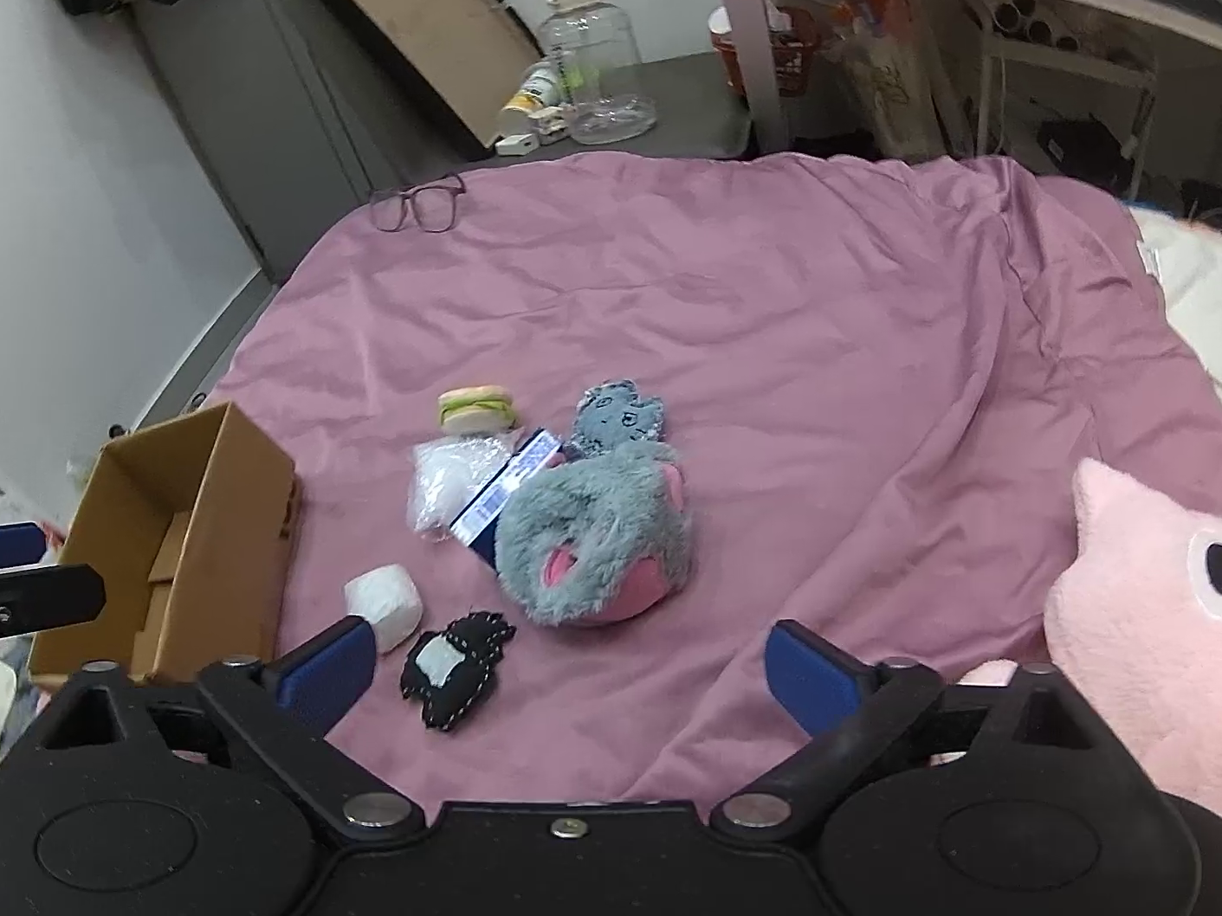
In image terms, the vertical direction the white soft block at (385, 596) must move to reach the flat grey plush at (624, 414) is up.
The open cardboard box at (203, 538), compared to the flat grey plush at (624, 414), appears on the left side in the image.
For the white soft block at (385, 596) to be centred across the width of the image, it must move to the right.
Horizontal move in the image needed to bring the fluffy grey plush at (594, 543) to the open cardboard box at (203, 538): left.
